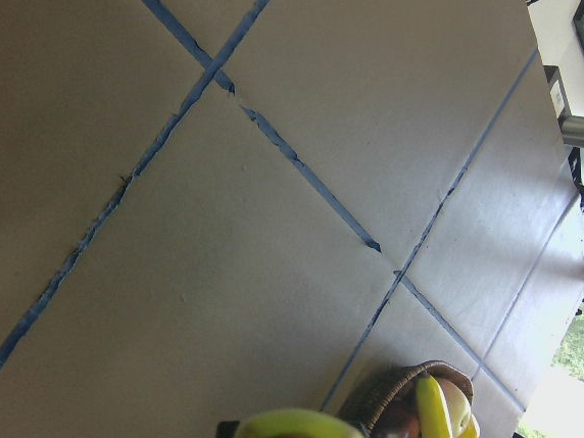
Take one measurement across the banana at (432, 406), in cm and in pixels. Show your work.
True size ≈ 3.8 cm
Edge pixels: (418, 409), (446, 404)
Size in pixels = sqrt((446 - 418)^2 + (409 - 404)^2) = 28 px
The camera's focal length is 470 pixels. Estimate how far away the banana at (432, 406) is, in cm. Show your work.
Depth = focal length * true size / size in pixels = 470 * 3.8 / 28 = 63.8 cm
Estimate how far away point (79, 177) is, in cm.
33.1
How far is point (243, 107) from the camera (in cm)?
40.1
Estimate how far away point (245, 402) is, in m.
0.501
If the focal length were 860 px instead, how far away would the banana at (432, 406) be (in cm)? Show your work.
Depth = focal length * true size / size in pixels = 860 * 3.8 / 28 = 116.7 cm
